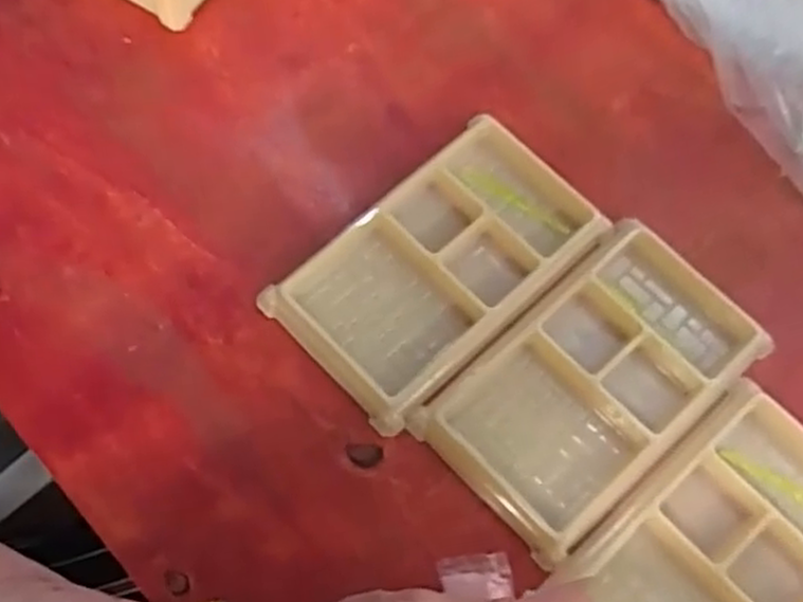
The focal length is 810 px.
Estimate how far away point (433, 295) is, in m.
0.340
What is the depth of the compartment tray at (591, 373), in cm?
33.0
